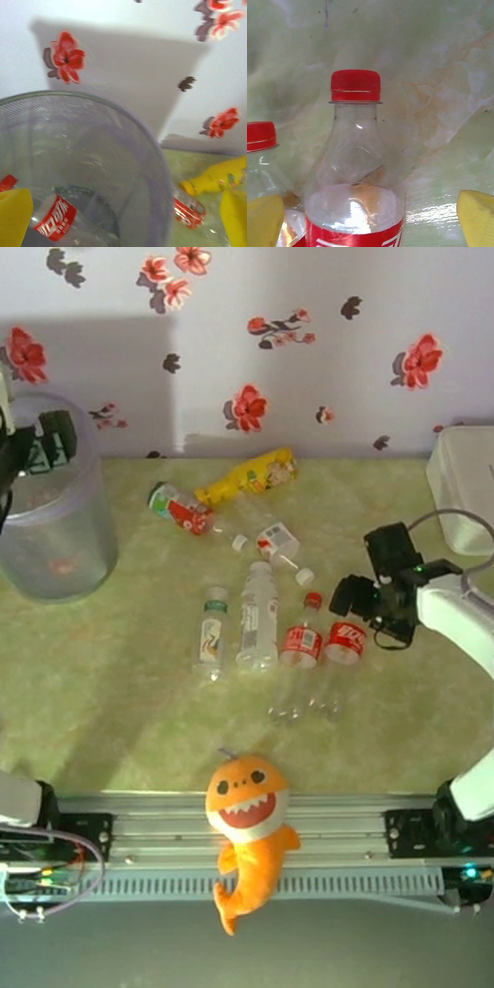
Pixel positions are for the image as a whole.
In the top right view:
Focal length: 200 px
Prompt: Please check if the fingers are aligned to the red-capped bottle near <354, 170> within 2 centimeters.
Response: no

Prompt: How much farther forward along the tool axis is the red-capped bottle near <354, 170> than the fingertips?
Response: 60 millimeters

